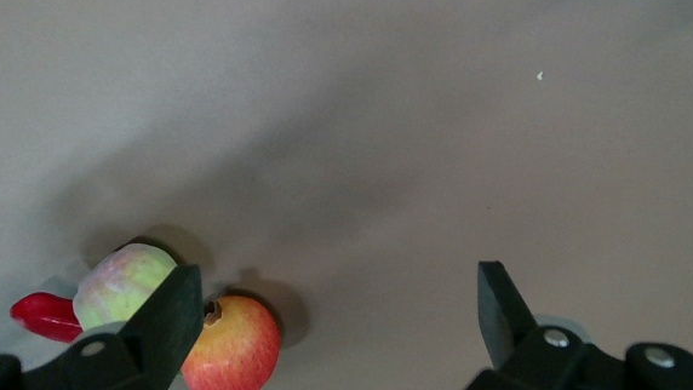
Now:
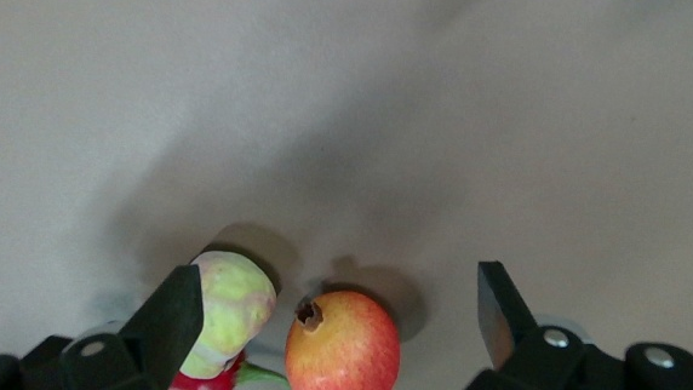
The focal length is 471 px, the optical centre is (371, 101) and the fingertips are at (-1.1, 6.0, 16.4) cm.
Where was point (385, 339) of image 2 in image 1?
[268, 342]
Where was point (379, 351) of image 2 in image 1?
[261, 351]
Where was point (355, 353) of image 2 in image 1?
[240, 349]
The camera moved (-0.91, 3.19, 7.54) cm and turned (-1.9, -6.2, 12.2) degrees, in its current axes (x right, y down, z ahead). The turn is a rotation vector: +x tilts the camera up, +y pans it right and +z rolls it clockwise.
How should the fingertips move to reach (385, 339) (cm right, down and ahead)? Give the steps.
In image 1: (268, 342)
Lens distortion: small
Corrected for the turn = (268, 342) rotated by (1.9, 6.2, -12.2) degrees = (371, 330)
Parallax in x = 371 - 385 = -14 px
Pixels from centre = 371 - 371 = 0 px
Depth = (focal length * move right - pixels from centre * move ahead) / parallax = (471 * (-0.91) - 0 * 7.54) / (-14) = (-428.61 - 0) / (-14) = -428.61 / (-14) = 30.6 cm
Right of the camera ≈ 0.9 cm
Down from the camera ≈ 15.7 cm
Offset = (right, down, depth) - fingertips = (0.9, 15.7, 30.6) - (-1.1, 6.0, 16.4) = (2.0, 9.7, 14.2) cm
Between the fingers? no
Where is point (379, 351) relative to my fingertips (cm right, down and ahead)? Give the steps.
In image 1: (261, 351)
Lens distortion: small
Corrected for the turn = (261, 351) rotated by (1.9, 6.2, -12.2) degrees = (366, 340)
Parallax in x = 366 - 379 = -13 px
Pixels from centre = 366 - 371 = -5 px
Depth = (focal length * move right - pixels from centre * move ahead) / parallax = (471 * (-0.91) - (-5) * 7.54) / (-13) = (-428.61 - (-37.7)) / (-13) = -390.91 / (-13) = 30.1 cm
Right of the camera ≈ 0.5 cm
Down from the camera ≈ 16.2 cm
Offset = (right, down, depth) - fingertips = (0.5, 16.2, 30.1) - (-1.1, 6.0, 16.4) = (1.6, 10.2, 13.7) cm
Between the fingers? no
